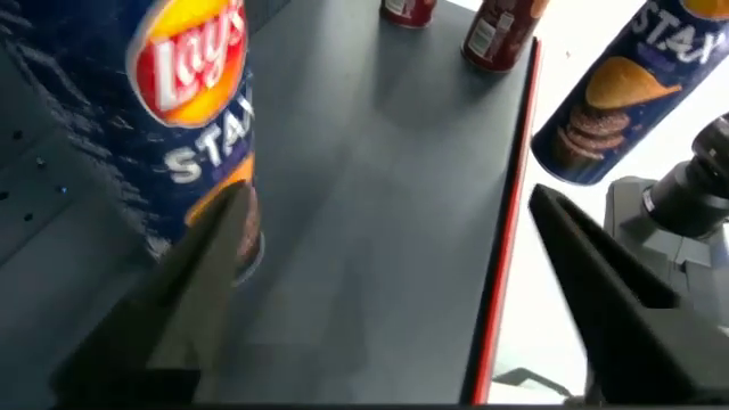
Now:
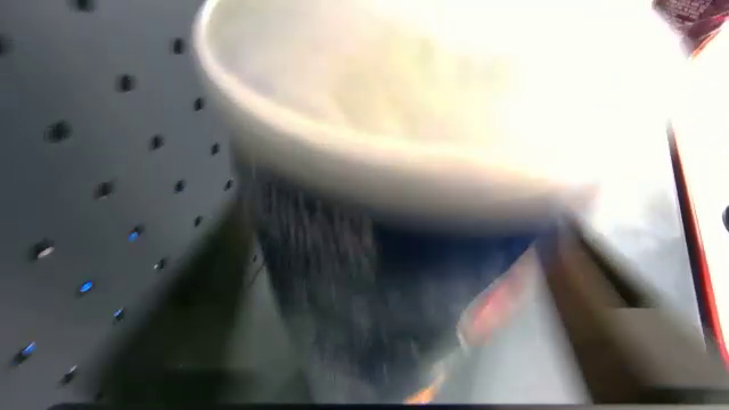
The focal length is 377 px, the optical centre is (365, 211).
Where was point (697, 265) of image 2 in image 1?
[506, 176]
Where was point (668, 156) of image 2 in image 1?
[516, 94]
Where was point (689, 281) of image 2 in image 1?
[494, 186]
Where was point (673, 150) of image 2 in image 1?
[522, 91]
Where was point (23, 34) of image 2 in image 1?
out of view
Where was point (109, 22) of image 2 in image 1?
out of view
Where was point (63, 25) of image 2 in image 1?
out of view
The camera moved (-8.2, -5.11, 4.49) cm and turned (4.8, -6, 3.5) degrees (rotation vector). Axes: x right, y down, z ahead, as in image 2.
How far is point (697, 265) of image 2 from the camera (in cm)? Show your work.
Same point in image 1: (506, 176)
Lens distortion: small
Corrected for the turn = (506, 176) rotated by (-4.8, 6, -3.5) degrees = (551, 197)
Disparity in x = 551 − 697 = -146 px
Pixels from centre = 551 − 365 = 186 px
Depth = (focal length × move right − pixels from centre × move ahead) ÷ disparity = (377 × (-8.2) − 186 × 4.49) ÷ (-146) = (-3091.4 − 835.14) ÷ (-146) = -3926.54 ÷ (-146) = 26.9 cm
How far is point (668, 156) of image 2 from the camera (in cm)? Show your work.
Same point in image 1: (516, 94)
Lens distortion: small
Corrected for the turn = (516, 94) rotated by (-4.8, 6, -3.5) degrees = (553, 113)
Disparity in x = 553 − 668 = -115 px
Pixels from centre = 553 − 365 = 188 px
Depth = (focal length × move right − pixels from centre × move ahead) ÷ disparity = (377 × (-8.2) − 188 × 4.49) ÷ (-115) = (-3091.4 − 844.12) ÷ (-115) = -3935.52 ÷ (-115) = 34.2 cm
